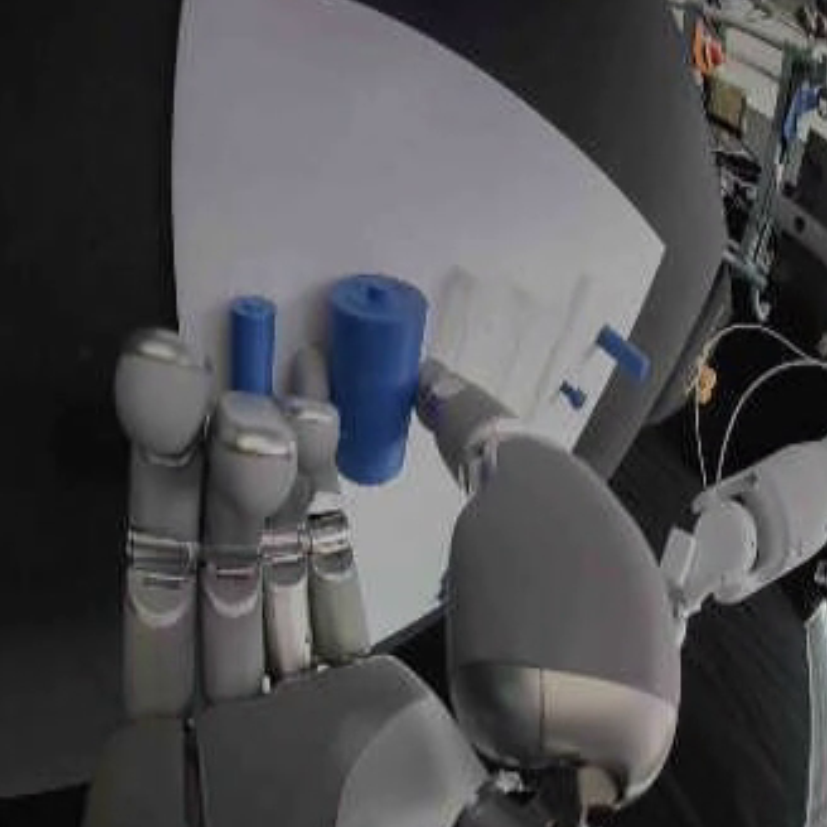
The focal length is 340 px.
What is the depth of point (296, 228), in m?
0.096
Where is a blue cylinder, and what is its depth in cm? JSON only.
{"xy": [376, 321], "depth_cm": 9.8}
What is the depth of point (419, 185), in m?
0.106
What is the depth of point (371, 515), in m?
0.197
